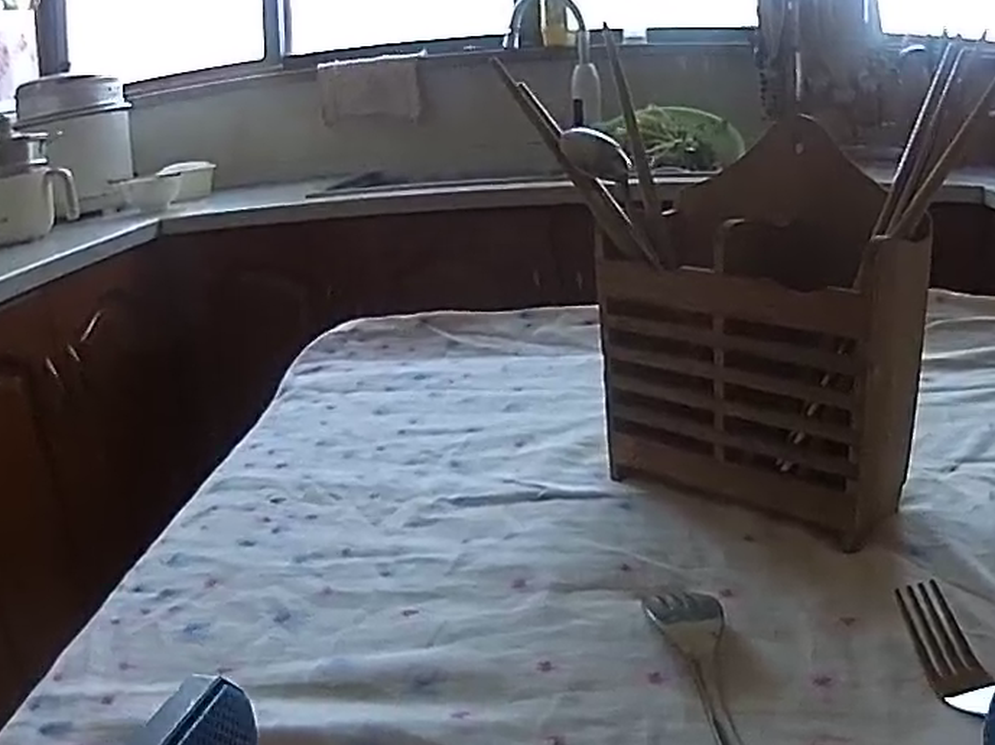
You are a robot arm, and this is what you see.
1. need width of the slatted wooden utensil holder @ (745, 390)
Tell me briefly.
Close to 156mm.
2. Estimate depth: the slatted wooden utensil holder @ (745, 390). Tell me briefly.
The camera is 399mm from the slatted wooden utensil holder @ (745, 390).
